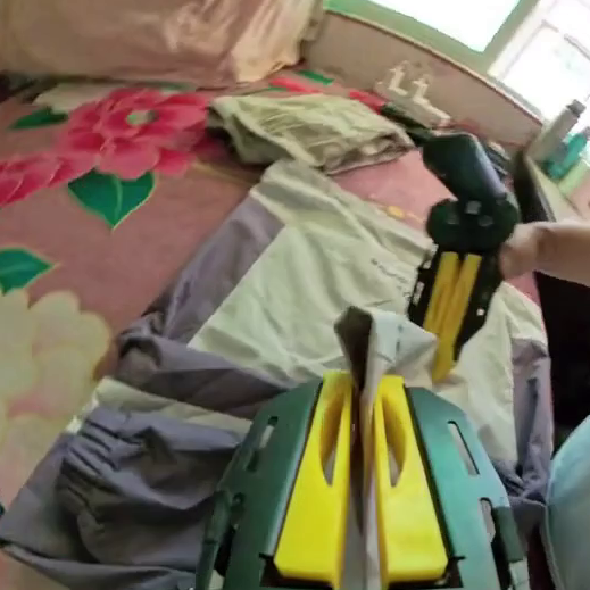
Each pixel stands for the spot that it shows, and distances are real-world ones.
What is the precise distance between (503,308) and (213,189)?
0.602 metres

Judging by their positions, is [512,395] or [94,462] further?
[512,395]

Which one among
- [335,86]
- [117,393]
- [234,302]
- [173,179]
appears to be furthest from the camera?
[335,86]

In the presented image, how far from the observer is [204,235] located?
20.46 inches

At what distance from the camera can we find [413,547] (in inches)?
1.96

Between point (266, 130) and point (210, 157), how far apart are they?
126 mm

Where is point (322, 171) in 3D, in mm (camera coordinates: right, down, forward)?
(50, -268, 682)

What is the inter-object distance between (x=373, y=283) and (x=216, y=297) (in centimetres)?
23.1

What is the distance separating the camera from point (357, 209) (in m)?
0.611

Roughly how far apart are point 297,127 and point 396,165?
0.310m

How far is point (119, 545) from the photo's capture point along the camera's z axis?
0.209 meters

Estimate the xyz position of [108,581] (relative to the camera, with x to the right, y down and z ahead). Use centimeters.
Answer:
(-18.1, 22.5, 18.1)

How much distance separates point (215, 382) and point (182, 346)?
0.055m

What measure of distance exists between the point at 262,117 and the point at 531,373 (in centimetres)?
76.3

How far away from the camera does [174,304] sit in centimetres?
39.7

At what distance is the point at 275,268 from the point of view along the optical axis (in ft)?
1.580

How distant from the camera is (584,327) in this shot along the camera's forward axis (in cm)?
89.5

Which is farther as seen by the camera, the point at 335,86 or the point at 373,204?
the point at 335,86

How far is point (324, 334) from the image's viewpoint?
0.423 metres

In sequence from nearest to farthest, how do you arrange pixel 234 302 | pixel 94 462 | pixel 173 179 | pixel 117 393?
1. pixel 94 462
2. pixel 117 393
3. pixel 234 302
4. pixel 173 179

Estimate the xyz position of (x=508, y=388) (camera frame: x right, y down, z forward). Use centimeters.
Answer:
(35.9, 14.4, 44.4)

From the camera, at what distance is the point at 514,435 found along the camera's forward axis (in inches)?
15.22
